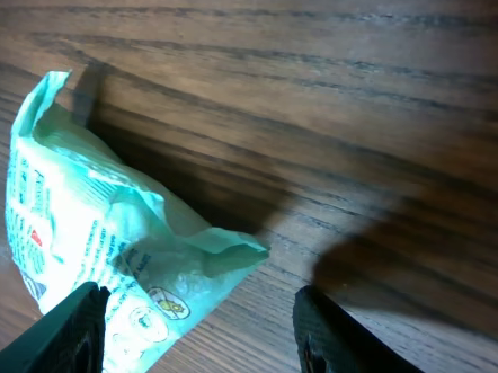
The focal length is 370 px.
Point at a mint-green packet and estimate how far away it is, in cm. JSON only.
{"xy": [103, 228], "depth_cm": 9.2}
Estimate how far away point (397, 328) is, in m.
0.090
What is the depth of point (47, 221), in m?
0.103
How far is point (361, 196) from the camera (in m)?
0.081
